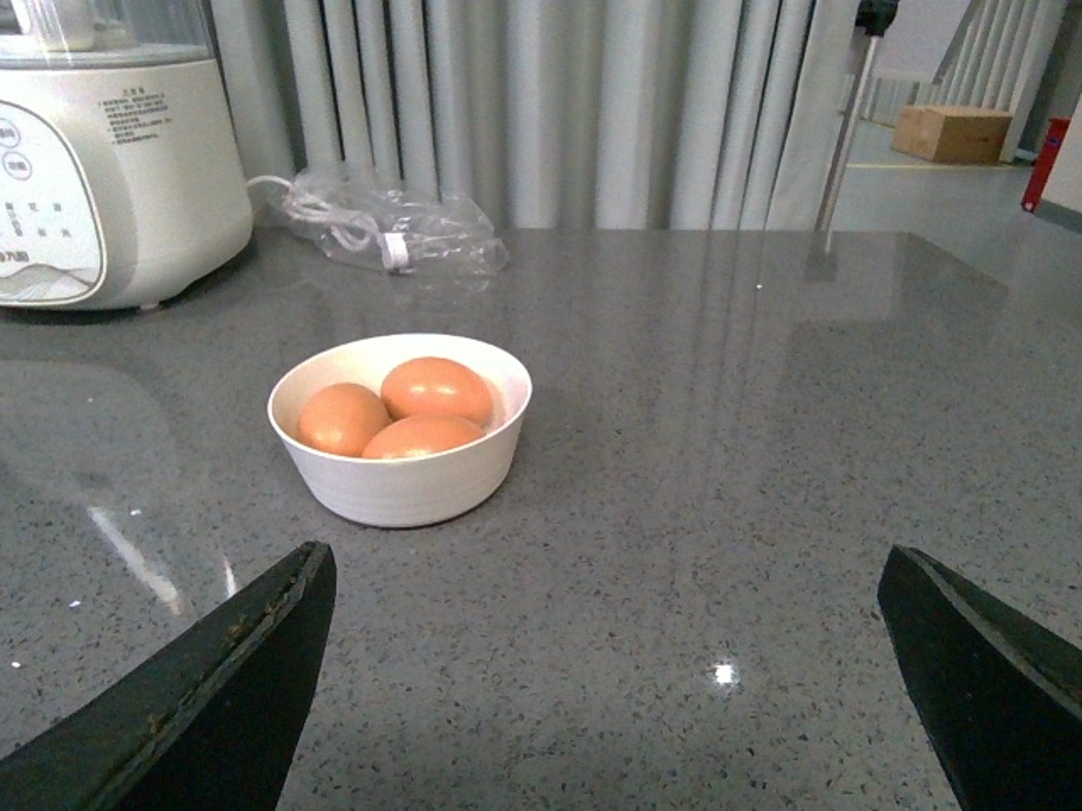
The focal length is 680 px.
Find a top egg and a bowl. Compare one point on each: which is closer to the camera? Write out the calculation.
Top egg: pixel (423, 384), depth ≈ 32.9 cm
Bowl: pixel (433, 489), depth ≈ 27.4 cm
Depths: 27.4 < 32.9
Closer to the camera: bowl
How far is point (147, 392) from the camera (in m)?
0.398
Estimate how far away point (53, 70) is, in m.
0.399
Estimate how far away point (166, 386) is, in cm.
40.6
